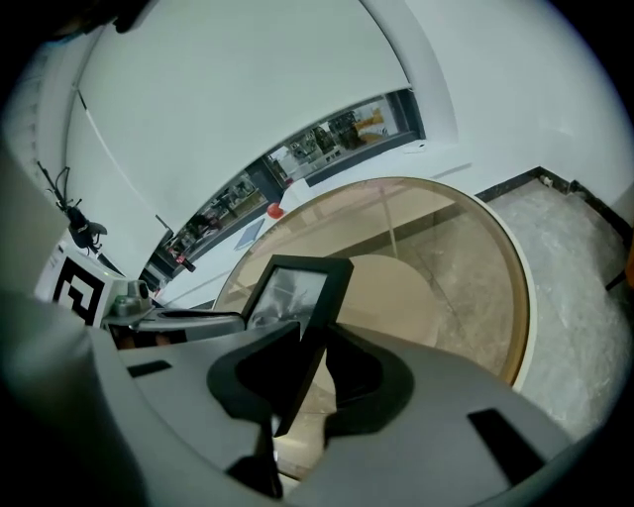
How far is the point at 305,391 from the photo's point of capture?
0.089m

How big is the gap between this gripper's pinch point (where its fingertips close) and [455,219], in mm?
332

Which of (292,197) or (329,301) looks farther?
(292,197)

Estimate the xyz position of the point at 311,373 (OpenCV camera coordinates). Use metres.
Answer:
(-0.004, 0.091, 0.094)

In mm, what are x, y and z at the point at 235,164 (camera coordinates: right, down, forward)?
(-404, -434, 635)

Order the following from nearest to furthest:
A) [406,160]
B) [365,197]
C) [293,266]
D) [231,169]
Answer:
[293,266] < [365,197] < [406,160] < [231,169]

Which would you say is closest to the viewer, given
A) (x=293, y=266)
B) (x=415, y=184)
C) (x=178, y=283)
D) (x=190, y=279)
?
(x=293, y=266)

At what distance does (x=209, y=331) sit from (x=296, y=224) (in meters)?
0.429

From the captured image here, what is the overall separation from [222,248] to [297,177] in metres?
0.753

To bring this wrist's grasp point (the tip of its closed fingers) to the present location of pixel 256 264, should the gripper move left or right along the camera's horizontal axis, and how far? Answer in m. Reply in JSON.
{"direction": "left", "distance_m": 0.184}

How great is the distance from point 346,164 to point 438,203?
62.8 centimetres

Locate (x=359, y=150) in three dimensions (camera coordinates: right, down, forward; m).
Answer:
(0.244, -0.585, 0.749)

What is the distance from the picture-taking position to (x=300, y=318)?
0.373 ft

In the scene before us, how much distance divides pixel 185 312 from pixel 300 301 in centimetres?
11.6

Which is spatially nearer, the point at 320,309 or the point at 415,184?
the point at 320,309

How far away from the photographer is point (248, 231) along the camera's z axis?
0.826m

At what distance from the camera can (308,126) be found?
1.803ft

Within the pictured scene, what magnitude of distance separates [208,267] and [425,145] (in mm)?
1361

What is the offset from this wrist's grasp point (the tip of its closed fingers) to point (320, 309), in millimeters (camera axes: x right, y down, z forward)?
(10, -9, 5)

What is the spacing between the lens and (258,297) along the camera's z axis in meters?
0.140

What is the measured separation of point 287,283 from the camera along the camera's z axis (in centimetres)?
13.4

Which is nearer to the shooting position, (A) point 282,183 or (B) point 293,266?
(B) point 293,266

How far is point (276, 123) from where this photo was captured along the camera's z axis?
20.86 inches

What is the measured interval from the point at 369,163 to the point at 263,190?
58.5 cm

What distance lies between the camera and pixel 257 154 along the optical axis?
614 millimetres

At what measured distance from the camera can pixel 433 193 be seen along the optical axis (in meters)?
0.260

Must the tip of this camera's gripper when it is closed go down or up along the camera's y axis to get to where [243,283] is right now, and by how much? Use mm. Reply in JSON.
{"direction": "down", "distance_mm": 42}
